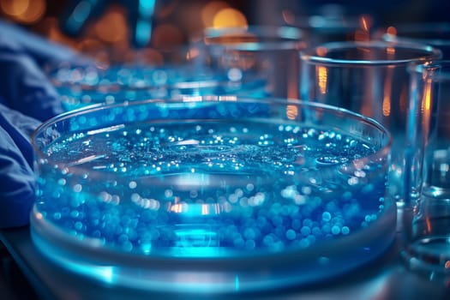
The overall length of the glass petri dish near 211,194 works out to 4 inches.
